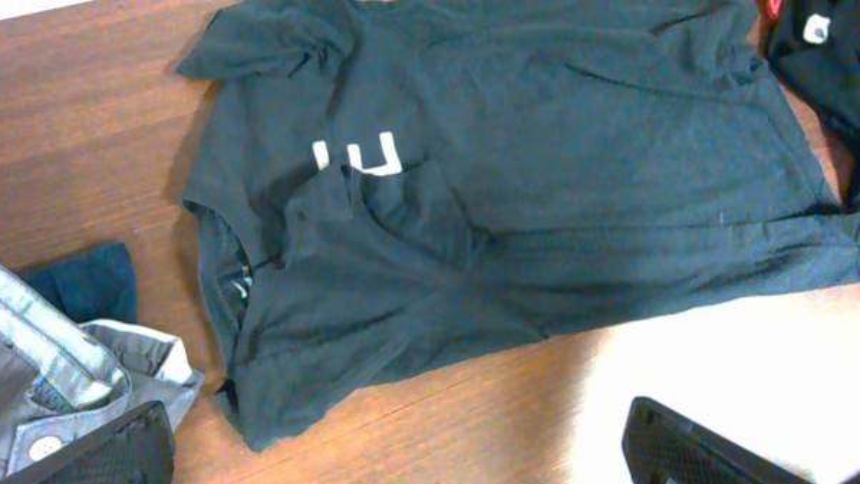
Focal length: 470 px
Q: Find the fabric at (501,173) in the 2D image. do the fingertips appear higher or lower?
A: In the 2D image, the fingertips appear lower than the fabric at (501,173).
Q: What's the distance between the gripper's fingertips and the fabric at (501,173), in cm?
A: approx 40.9 cm
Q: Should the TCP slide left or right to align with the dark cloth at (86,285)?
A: Looks like left.
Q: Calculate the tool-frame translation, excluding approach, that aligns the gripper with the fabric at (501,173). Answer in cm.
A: The alignment correction needed for the fabric at (501,173) in gripper coordinates is 10.0 cm to the right and 5.7 cm down.
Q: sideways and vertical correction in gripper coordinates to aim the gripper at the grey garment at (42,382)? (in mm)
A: Move 235 mm to the left and 133 mm down.
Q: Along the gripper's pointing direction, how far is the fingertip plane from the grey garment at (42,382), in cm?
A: Around 16.4 cm to go.
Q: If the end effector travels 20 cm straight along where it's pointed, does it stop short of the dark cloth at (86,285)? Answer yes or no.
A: Yes.
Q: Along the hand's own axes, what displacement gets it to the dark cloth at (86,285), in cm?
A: The fingertips will meet the dark cloth at (86,285) after a gripper-frame move of 26.2 cm to the left, 11.6 cm down and 26.4 cm forward.
